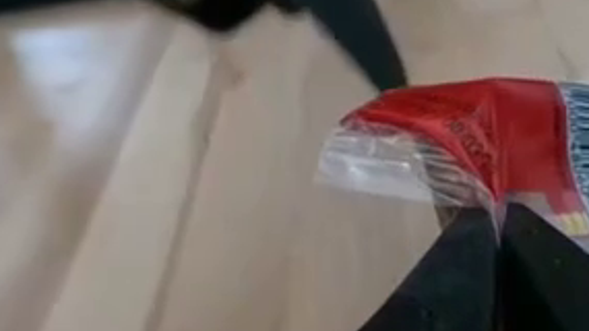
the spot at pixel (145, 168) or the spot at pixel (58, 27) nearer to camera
Pretty sure it's the spot at pixel (145, 168).
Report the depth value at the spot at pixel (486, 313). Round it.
Looks like 7cm.
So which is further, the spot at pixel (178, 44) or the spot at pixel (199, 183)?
That would be the spot at pixel (178, 44).
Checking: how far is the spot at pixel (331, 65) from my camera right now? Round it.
That's 38cm.
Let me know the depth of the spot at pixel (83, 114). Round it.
Approximately 40cm.
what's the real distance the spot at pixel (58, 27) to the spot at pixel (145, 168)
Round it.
Close to 22cm.
